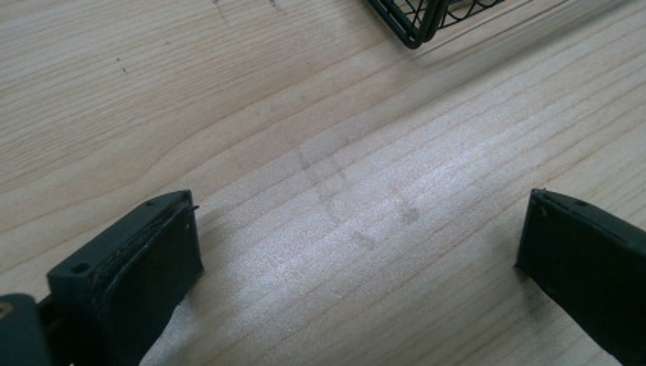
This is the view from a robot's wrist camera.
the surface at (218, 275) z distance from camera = 9.6 cm
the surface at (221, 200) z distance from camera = 10.4 cm
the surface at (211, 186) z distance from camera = 10.6 cm
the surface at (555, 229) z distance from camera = 7.5 cm
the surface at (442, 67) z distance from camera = 12.2 cm
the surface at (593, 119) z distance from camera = 11.4 cm
